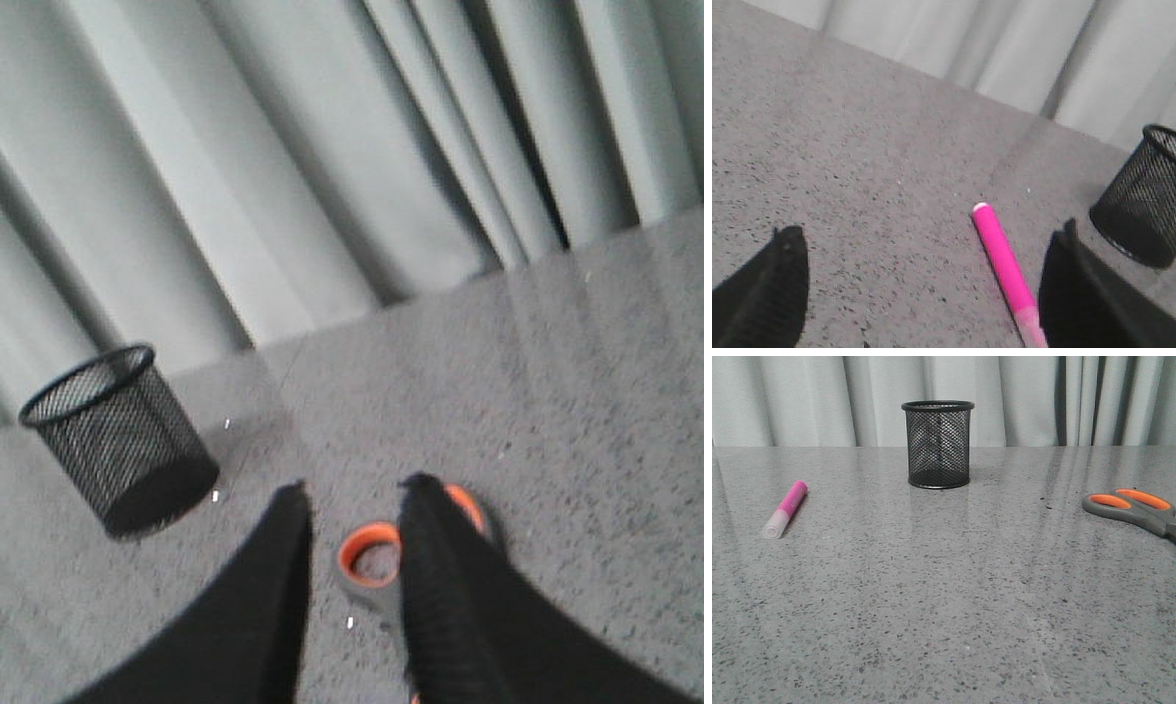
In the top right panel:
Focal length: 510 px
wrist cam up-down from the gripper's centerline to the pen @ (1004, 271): down: 13.9 centimetres
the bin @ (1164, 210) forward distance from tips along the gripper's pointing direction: 26.1 centimetres
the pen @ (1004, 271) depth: 33.4 centimetres
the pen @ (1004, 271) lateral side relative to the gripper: right
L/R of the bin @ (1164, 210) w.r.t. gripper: right
